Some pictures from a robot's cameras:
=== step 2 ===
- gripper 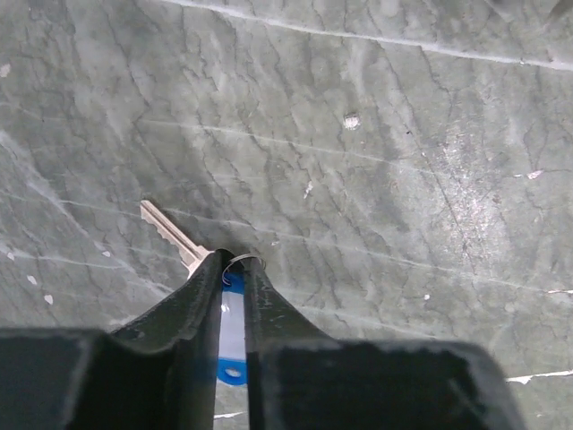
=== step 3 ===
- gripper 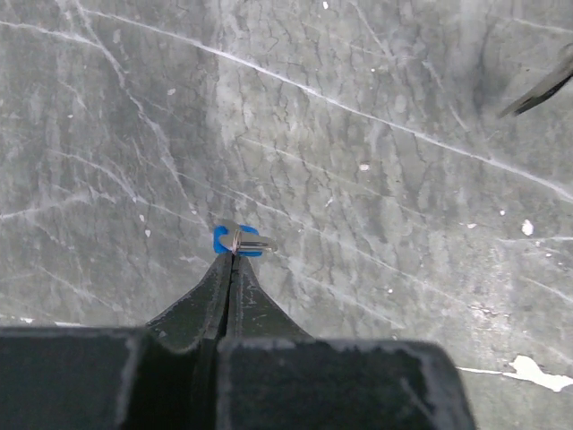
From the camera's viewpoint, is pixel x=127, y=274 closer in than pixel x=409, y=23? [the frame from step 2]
No.
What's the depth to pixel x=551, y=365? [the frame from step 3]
It's about 22.9 cm away.
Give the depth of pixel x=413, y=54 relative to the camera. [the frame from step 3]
The depth is 22.9 cm.
